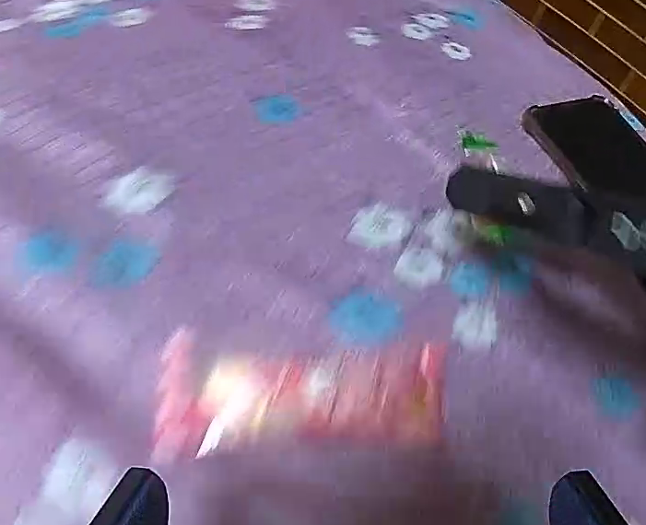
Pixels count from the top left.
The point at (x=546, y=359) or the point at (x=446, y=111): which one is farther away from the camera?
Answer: The point at (x=446, y=111).
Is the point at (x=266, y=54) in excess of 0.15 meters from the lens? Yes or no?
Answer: Yes.
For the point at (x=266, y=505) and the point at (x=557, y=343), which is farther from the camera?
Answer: The point at (x=557, y=343).
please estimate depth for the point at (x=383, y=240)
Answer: 0.245 meters.
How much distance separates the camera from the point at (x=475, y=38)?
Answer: 0.378 meters.
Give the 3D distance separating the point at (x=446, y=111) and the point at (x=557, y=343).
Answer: 0.152 meters.
